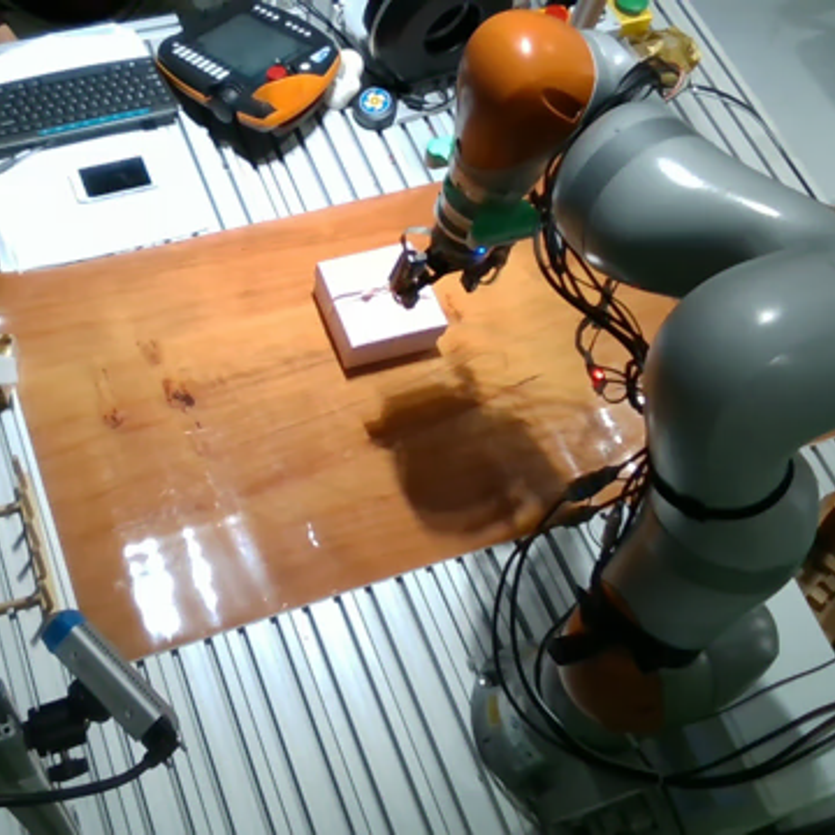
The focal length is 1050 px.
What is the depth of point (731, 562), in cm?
82.9
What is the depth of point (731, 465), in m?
0.74
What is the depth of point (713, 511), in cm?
79.3
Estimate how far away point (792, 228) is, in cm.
77.4
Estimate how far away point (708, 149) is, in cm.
82.7
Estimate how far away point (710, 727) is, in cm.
96.5
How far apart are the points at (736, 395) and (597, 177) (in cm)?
24.1
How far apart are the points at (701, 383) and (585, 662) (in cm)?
34.5
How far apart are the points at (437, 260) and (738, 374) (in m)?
0.58
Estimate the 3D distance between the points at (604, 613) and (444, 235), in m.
0.47
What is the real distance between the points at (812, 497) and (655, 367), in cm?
18.9
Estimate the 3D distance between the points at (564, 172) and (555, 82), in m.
0.12
